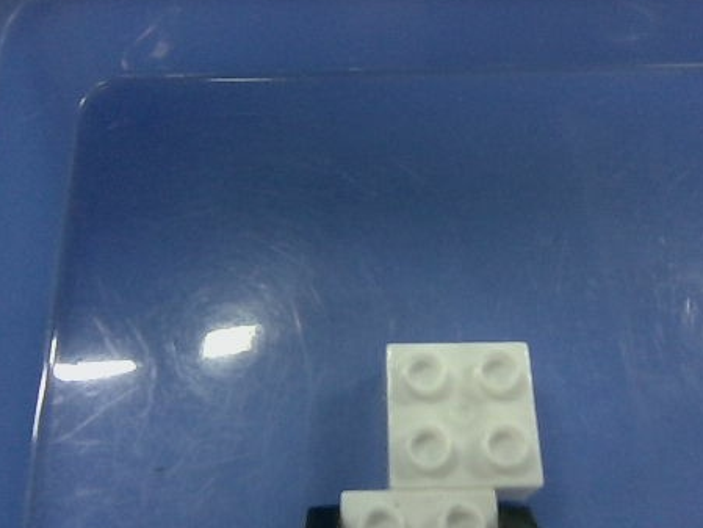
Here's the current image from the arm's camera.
Question: Using depth, how far is the spot at (61, 69) from the resting white block near (467, 412)?
Answer: ~14.8 cm.

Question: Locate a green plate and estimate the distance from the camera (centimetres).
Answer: No green plate visible.

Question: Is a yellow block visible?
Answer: Nope.

